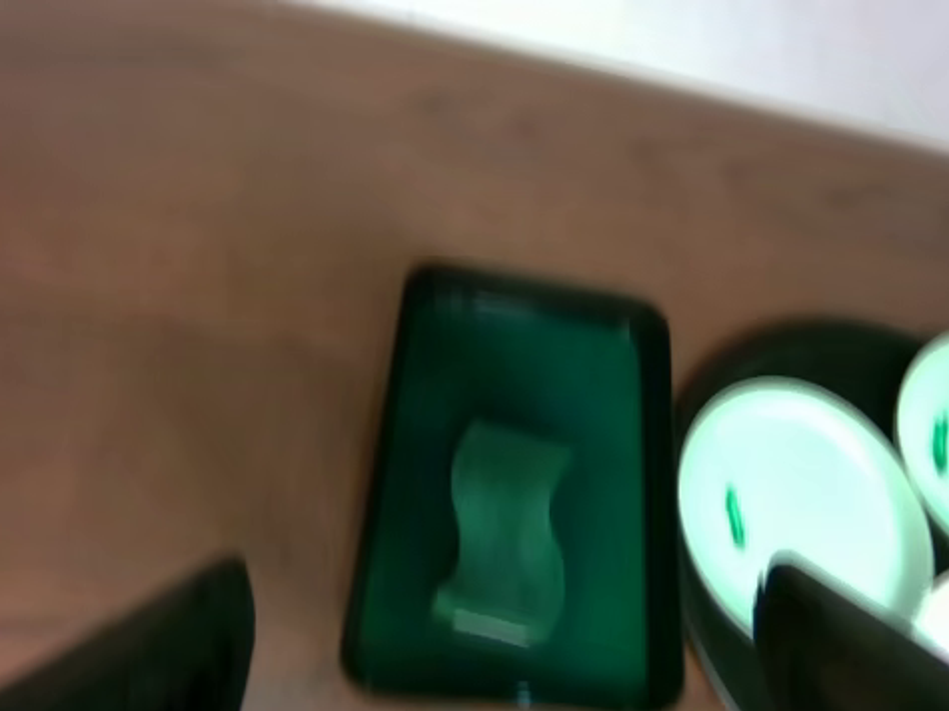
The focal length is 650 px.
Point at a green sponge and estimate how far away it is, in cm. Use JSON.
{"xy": [498, 600], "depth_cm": 35.8}
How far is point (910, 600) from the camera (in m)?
0.422
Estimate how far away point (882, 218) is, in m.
0.615
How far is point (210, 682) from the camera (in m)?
0.082
